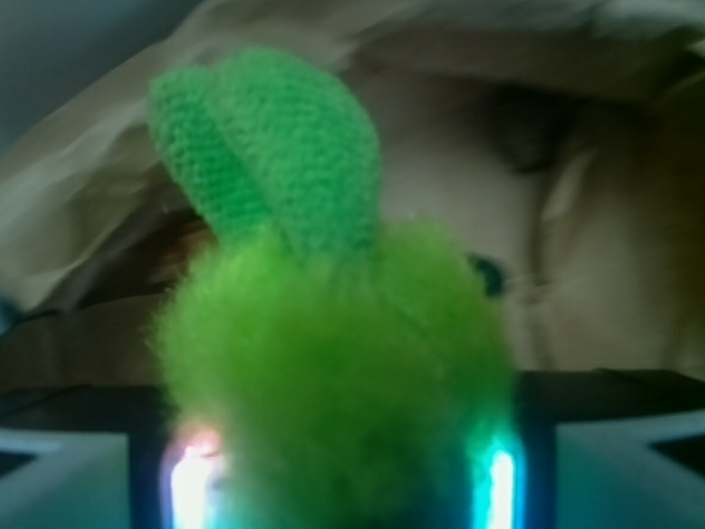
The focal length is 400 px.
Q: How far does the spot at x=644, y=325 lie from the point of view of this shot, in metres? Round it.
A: 0.18 m
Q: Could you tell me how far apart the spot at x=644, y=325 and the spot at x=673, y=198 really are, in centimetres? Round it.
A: 6 cm
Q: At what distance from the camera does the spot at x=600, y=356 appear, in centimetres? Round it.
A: 18 cm
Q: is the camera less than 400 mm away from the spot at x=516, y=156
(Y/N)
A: Y
